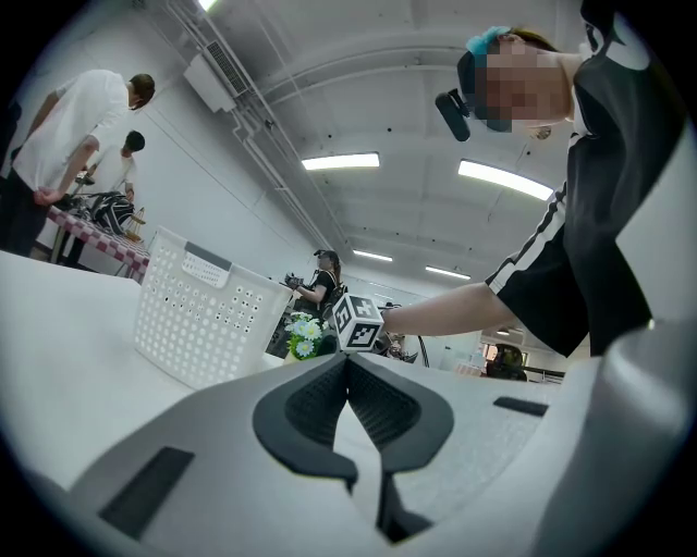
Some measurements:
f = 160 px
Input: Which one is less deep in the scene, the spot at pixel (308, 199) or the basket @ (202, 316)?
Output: The basket @ (202, 316).
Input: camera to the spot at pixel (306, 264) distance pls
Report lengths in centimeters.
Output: 500.2cm.
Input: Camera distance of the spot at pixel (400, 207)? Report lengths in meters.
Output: 3.608m.
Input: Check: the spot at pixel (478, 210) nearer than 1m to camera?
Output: No.
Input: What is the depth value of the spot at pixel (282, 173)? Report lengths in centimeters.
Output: 298.0cm.
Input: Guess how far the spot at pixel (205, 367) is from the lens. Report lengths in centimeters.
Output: 18.6cm.
